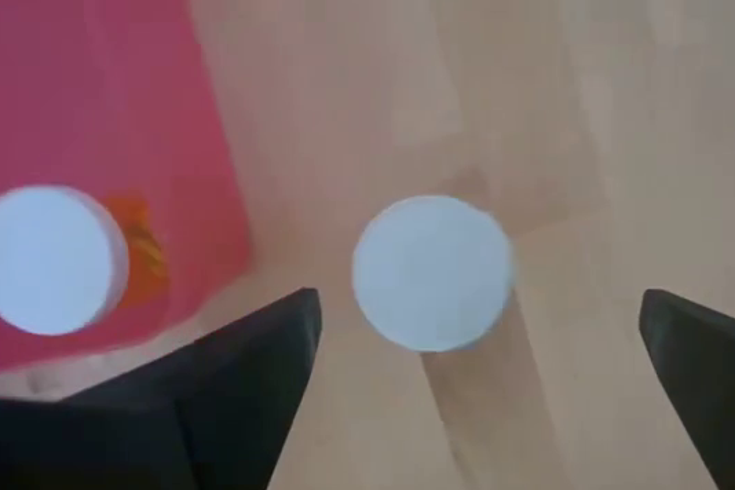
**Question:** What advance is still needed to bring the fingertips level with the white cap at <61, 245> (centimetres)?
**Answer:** 3.1 centimetres

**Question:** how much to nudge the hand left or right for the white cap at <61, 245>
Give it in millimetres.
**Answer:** 125 millimetres left

